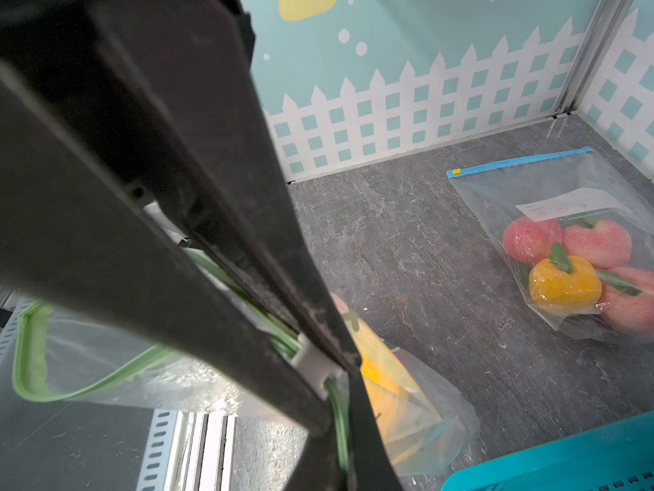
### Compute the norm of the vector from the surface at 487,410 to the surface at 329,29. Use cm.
57.4 cm

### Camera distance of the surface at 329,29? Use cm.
45.5 cm

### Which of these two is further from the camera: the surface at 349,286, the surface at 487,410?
the surface at 349,286

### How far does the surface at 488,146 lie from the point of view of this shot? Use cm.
54.6 cm

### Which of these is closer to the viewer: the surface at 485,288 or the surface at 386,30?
the surface at 485,288

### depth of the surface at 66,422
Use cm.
43.3 cm

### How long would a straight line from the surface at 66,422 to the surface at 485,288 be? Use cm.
64.7 cm

